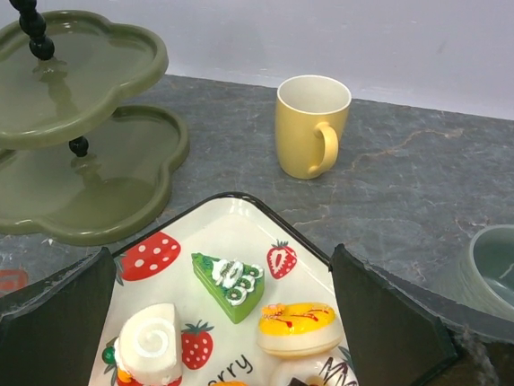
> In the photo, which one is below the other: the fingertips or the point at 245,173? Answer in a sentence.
In the photo, the fingertips are below the point at 245,173.
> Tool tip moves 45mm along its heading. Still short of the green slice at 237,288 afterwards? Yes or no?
yes
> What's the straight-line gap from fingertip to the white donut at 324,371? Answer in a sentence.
The white donut at 324,371 is located 189mm from the end effector's fingertips.
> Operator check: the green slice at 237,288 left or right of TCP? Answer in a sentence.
Aligning the TCP with the green slice at 237,288 requires a shift to the right.
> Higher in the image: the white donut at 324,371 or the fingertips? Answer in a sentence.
The fingertips are higher in the image.
